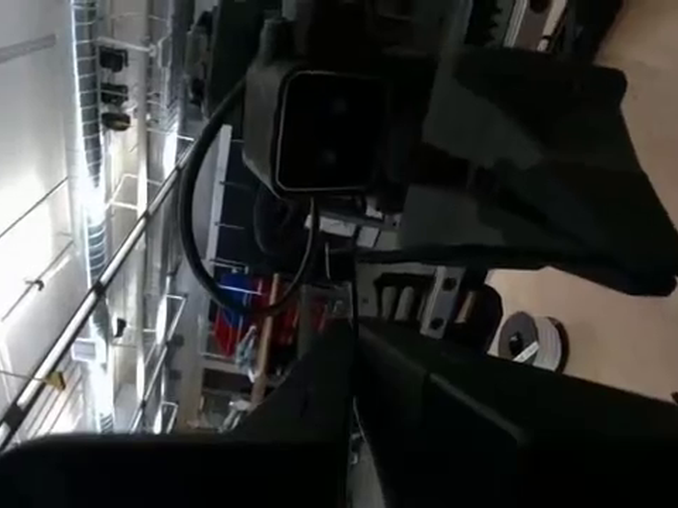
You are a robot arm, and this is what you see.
- Quick one: depth of the spot at pixel (411, 123)? Reply in plain English.
- Somewhere near 0.16 m.
- Looking from the camera, how much further away is the spot at pixel (62, 258) than the spot at pixel (510, 237)? Reply in plain English.
- 3.82 m behind.
- Camera-to-spot at pixel (616, 244) range? Reply in plain English.
- I'd estimate 0.10 m.
